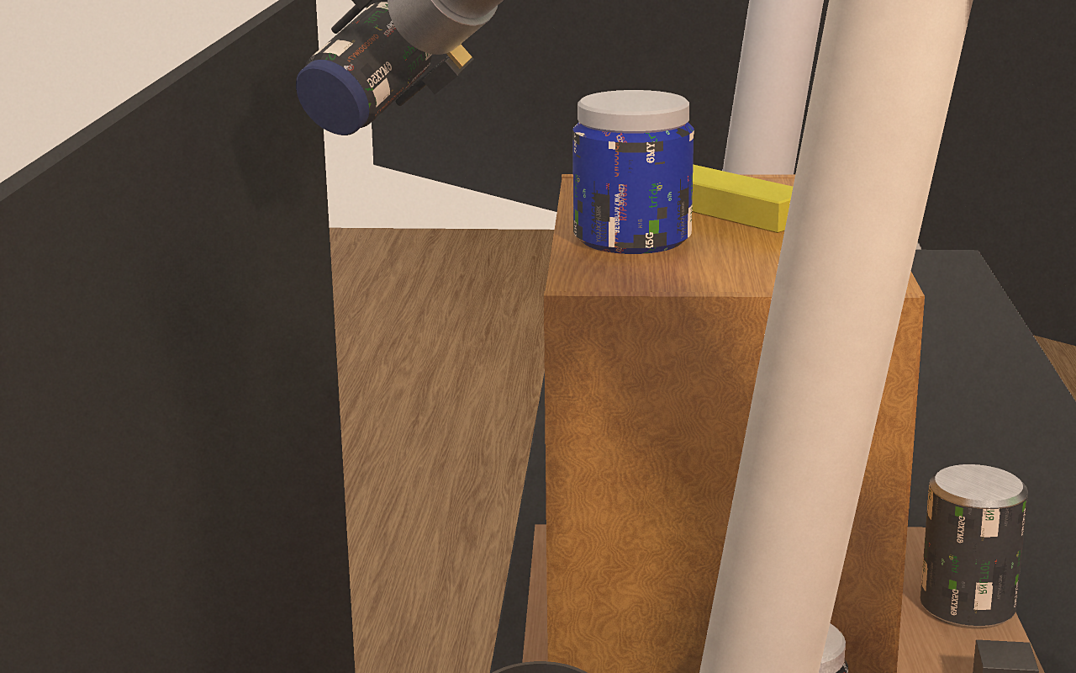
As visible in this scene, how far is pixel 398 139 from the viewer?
21.264 ft

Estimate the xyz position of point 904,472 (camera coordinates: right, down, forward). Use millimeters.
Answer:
(241, 90, 1058)

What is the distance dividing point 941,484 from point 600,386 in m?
0.341

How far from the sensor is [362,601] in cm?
321.1

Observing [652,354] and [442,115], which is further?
[442,115]

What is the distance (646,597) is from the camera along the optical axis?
1.099 meters

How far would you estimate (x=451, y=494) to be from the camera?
3.673 metres

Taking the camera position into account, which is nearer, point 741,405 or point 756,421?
point 756,421

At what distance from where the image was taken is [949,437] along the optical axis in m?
1.600

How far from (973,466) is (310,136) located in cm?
113.7

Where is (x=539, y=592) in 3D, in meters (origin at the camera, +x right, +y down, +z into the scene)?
(0.001, 0.209, 1.310)

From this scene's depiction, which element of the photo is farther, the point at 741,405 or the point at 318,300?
the point at 318,300

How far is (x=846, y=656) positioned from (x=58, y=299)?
64.3 cm

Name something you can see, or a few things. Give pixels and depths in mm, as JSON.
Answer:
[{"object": "can", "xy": [973, 545], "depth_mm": 1220}]

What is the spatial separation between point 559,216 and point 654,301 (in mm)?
201

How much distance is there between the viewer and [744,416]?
1050 millimetres

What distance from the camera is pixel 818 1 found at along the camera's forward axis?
55.13 inches

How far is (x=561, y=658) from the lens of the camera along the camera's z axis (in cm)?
111.9
